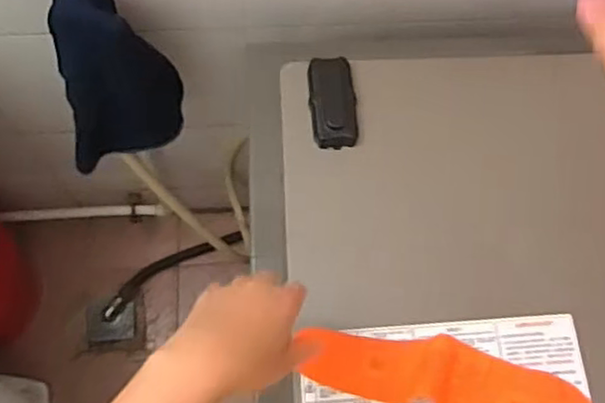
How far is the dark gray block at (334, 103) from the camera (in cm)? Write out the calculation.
Edges: (329, 58), (337, 151)
Actual size: about 10.5 cm
Size in the image = sqrt((337 - 329)^2 + (151 - 58)^2) = 93 px
Focal length: about 650 px
Depth = focal length * actual size / size in the image = 650 * 10.5 / 93 = 73.4 cm
